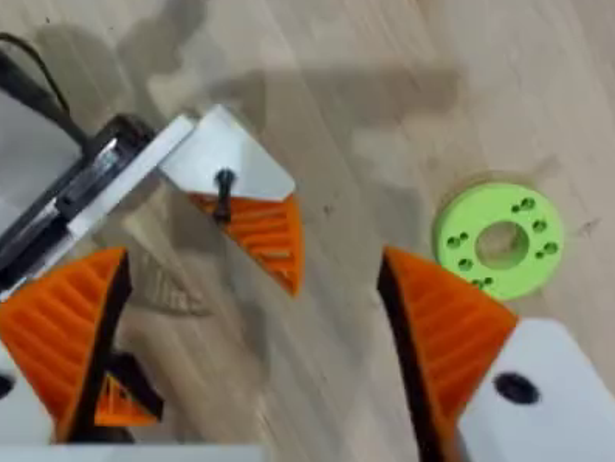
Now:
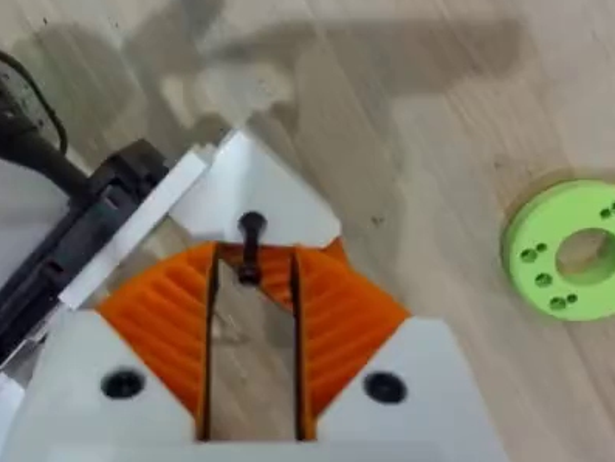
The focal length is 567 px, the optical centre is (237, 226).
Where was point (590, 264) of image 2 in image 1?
[504, 252]
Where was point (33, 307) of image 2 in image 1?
[43, 238]
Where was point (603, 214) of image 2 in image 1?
[514, 210]
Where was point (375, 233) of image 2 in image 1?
[326, 221]
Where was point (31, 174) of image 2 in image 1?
[52, 123]
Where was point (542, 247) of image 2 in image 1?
[465, 235]
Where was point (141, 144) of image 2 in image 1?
[135, 116]
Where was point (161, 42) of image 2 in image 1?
[150, 45]
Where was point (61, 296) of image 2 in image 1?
[69, 227]
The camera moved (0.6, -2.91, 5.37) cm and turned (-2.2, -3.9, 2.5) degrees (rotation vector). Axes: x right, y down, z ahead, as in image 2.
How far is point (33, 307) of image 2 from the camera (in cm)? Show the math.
Match in image 1: (43, 238)
Lens distortion: small
With the camera's turn undone = (43, 238) rotated by (2.2, 3.9, -2.5) degrees = (85, 224)
Disparity in y = 224 - 307 = -83 px
Pixels from centre = 224 - 226 = -2 px
Depth = (focal length * move down - pixels from centre * move ahead) / disparity = (567 * (-2.91) - (-2) * 5.37) / (-83) = (-1649.97 - (-10.74)) / (-83) = -1639.23 / (-83) = 19.7 cm
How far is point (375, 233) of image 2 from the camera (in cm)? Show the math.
Match in image 1: (326, 221)
Lens distortion: small
With the camera's turn undone = (326, 221) rotated by (2.2, 3.9, -2.5) degrees = (365, 194)
Disparity in y = 194 - 233 = -39 px
Pixels from centre = 194 - 226 = -32 px
Depth = (focal length * move down - pixels from centre * move ahead) / disparity = (567 * (-2.91) - (-32) * 5.37) / (-39) = (-1649.97 - (-171.84)) / (-39) = -1478.13 / (-39) = 37.9 cm
